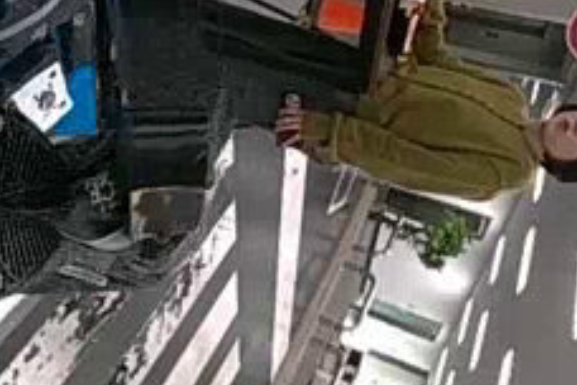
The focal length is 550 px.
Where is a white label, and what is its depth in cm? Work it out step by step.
Position in the image: (44, 102)
Edges: (32, 78), (62, 116)
Size in the image = √((62 - 32)² + (116 - 78)²) = 48 px
True size ≈ 5.0 cm
Depth = focal length · true size / size in the image = 550 · 5.0 / 48 = 57.3 cm
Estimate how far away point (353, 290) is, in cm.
875.3
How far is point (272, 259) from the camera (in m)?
4.884
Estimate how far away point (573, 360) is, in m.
4.875
